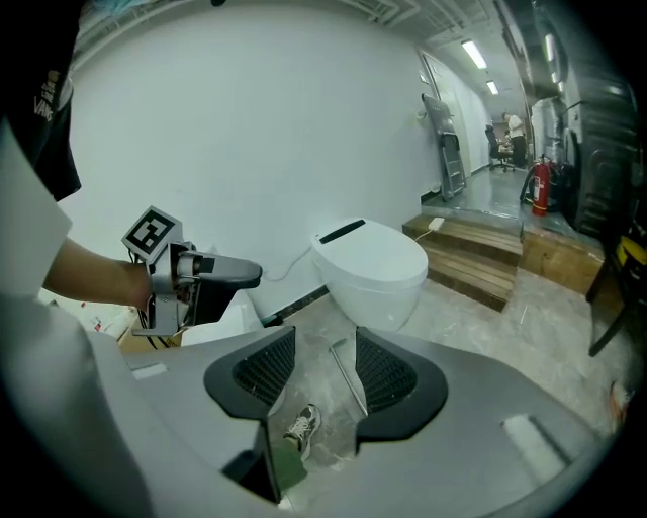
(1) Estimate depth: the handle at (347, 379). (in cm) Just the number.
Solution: 59.9
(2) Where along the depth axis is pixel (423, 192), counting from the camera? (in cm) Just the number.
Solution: 138.9
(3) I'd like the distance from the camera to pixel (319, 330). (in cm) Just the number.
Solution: 91.1
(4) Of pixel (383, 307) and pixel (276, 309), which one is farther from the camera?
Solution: pixel (276, 309)
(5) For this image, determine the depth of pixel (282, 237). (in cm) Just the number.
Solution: 89.8
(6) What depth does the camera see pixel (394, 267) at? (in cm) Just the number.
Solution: 52.4
